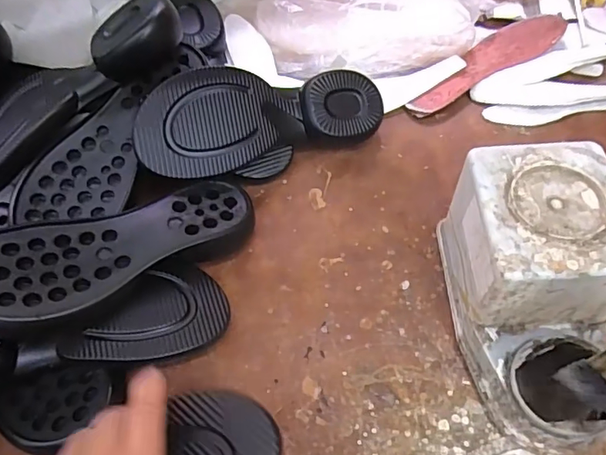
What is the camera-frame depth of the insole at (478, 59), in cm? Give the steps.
Edge pixels: (405, 106), (563, 19)
Real span parallel to the image plane ≈ 20.8 cm
Span in the image = √((563 − 405)² + (106 − 19)²) = 180 px
Focal length ≈ 500 px
Depth = focal length × real span / span in the image = 500 × 20.8 / 180 = 57.8 cm
